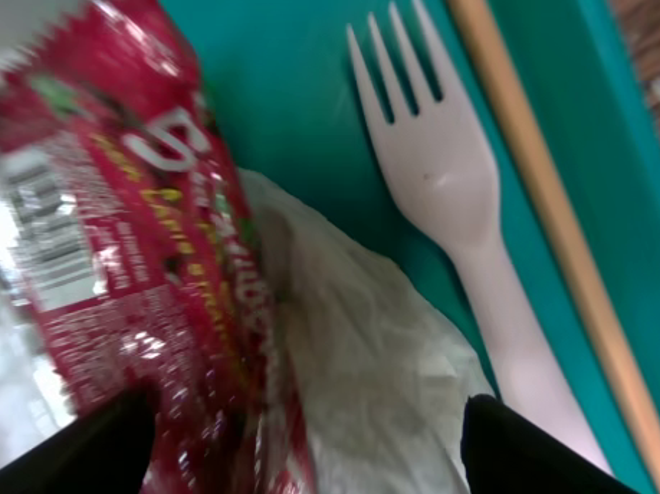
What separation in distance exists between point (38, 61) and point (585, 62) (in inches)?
4.34

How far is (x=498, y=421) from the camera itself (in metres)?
0.081

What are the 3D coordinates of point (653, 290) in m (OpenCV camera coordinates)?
(0.076, 0.010, 0.113)

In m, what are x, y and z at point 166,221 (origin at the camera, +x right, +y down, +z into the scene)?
(-0.031, -0.005, 0.087)

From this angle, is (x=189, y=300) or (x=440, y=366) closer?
(x=189, y=300)

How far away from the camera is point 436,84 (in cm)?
11.4

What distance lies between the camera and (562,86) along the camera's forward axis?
0.108 metres

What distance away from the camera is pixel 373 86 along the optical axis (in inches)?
4.57

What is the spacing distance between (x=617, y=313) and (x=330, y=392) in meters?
0.077

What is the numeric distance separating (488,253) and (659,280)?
3.8cm

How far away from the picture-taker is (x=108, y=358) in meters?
0.092

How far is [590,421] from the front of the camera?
0.127m

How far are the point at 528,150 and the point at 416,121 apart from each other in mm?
28

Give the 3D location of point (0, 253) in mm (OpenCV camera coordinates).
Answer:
(-67, 1, 91)

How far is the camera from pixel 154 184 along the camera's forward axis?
3.37 inches

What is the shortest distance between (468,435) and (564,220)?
5.9cm

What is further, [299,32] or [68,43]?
[299,32]

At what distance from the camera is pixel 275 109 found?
12.0 cm

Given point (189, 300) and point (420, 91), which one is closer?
point (189, 300)

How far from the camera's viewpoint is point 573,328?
0.124 meters
